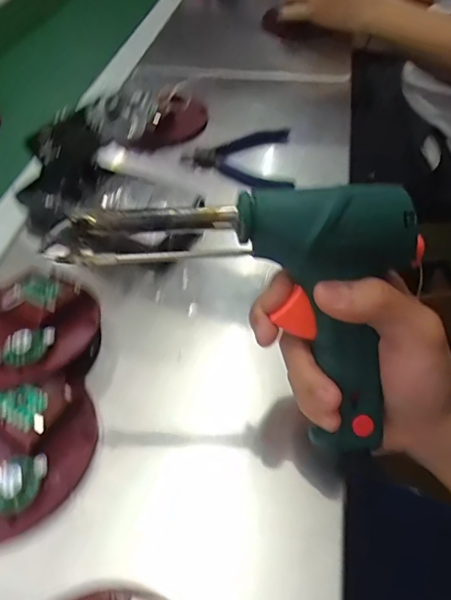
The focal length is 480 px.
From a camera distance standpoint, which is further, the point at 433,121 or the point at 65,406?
the point at 433,121

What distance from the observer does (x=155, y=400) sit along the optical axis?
44.2 centimetres

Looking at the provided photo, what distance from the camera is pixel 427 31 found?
0.670 m

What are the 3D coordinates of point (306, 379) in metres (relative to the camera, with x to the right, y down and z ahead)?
(0.043, 0.042, 0.257)

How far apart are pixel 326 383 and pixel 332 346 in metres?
0.020

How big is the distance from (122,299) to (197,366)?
90 mm

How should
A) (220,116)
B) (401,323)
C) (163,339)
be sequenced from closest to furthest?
(401,323)
(163,339)
(220,116)

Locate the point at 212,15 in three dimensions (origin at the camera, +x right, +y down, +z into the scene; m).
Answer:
(-0.028, -0.608, 1.034)

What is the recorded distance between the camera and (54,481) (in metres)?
0.281

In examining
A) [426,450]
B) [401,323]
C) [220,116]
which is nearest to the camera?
[401,323]

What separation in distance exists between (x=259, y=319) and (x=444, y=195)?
0.684m

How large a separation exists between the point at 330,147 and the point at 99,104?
1.561 feet

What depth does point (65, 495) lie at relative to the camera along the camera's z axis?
0.928 feet

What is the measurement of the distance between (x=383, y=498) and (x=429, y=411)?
254 mm

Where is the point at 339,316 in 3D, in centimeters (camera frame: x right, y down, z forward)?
(5.6, 0.8, 23.7)

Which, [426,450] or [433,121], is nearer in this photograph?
[426,450]

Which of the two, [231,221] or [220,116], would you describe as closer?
[231,221]

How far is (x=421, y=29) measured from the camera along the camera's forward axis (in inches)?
26.66

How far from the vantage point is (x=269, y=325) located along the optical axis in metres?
0.256

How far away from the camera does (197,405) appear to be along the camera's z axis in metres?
0.444

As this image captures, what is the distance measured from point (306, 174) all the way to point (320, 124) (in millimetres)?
106

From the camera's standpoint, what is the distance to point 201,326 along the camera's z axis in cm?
41.2

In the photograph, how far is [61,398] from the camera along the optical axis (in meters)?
0.299
